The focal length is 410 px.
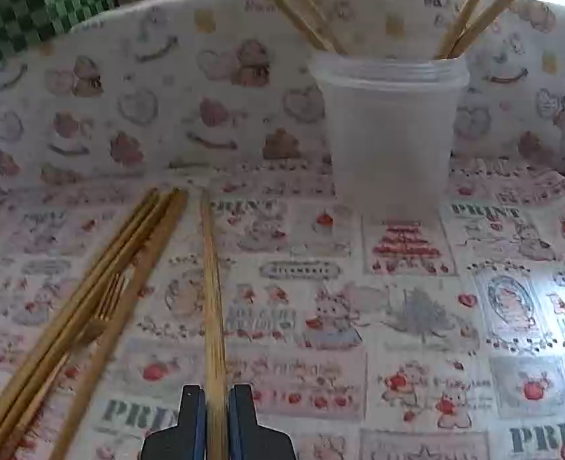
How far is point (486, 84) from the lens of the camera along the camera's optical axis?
27.2 centimetres

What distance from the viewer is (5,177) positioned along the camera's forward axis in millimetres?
340

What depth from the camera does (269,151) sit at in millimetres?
327

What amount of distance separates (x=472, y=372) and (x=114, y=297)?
0.193m

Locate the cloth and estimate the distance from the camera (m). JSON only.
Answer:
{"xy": [482, 309], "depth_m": 0.188}

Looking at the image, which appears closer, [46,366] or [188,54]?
[46,366]

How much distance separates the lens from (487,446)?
0.426ft

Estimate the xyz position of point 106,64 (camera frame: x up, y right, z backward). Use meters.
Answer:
(0.134, -0.131, -0.280)

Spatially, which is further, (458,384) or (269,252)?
(269,252)

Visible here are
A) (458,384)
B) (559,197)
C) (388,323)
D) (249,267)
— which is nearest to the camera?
(458,384)

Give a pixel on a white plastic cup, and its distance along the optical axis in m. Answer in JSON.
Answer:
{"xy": [389, 122], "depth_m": 0.212}

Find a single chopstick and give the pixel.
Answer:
(214,329)

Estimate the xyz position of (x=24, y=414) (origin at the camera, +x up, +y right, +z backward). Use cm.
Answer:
(-8.5, -12.0, -15.0)

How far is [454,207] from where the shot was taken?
264 mm

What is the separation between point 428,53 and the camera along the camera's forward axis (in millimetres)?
262

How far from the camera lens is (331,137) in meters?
0.253

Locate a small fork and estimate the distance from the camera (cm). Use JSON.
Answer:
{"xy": [100, 319], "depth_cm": 20.3}

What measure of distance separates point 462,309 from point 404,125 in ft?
0.328

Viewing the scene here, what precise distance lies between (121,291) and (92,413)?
0.082 metres

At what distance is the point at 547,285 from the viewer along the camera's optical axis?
19.7 centimetres

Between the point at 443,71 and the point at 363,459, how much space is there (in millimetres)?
186
